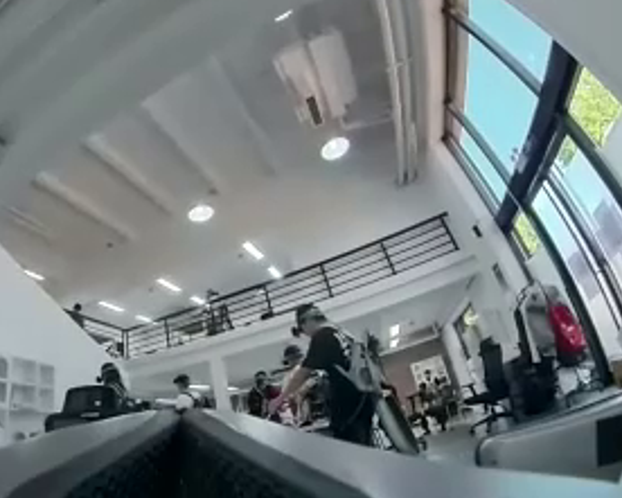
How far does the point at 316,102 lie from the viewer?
4931 millimetres

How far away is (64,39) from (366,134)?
6551 millimetres

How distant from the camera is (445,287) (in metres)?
6.557

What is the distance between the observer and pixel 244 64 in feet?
16.490

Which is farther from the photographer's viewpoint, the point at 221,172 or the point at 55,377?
the point at 221,172

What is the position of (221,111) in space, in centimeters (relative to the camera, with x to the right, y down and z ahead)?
(-149.5, -253.5, 579.1)

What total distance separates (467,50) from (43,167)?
16.702 ft

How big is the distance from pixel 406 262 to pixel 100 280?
7.148m

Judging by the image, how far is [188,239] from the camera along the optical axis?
758.0 centimetres

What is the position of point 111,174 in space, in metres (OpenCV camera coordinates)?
(-3.945, -1.573, 5.931)

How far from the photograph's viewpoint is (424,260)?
22.634ft

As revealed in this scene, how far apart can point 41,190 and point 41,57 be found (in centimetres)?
590.0

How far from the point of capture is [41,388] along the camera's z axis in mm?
3123

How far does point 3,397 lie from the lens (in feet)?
8.129

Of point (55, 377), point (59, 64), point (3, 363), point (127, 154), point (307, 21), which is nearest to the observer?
point (59, 64)

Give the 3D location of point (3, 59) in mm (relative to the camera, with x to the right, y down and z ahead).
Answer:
(-1431, -996, 1065)

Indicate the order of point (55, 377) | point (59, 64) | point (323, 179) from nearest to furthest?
point (59, 64)
point (55, 377)
point (323, 179)

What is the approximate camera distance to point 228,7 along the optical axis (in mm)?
1309

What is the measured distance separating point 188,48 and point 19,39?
0.857m

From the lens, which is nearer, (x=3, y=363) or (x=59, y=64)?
(x=59, y=64)

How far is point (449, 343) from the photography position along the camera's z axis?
746.5 cm

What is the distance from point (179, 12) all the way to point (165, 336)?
749.6 cm
